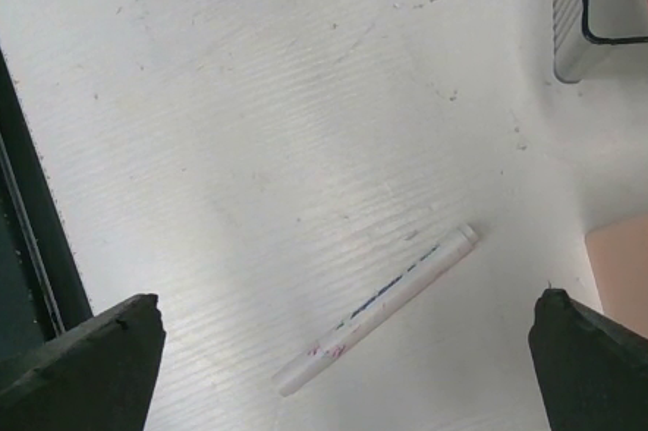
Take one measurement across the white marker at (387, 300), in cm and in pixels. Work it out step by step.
Actual size ≈ 12.3 cm
Endpoints: (278, 388), (474, 231)
Apparent size = √((474 - 278)² + (388 - 231)²) = 251 px
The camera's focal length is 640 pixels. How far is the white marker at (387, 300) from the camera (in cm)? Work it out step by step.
Depth = focal length × actual size / apparent size = 640 × 12.3 / 251 = 31.4 cm
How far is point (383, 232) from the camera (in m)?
0.32
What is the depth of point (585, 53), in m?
0.23
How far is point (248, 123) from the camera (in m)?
0.33
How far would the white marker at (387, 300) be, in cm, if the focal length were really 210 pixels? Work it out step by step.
Depth = focal length × actual size / apparent size = 210 × 12.3 / 251 = 10.3 cm
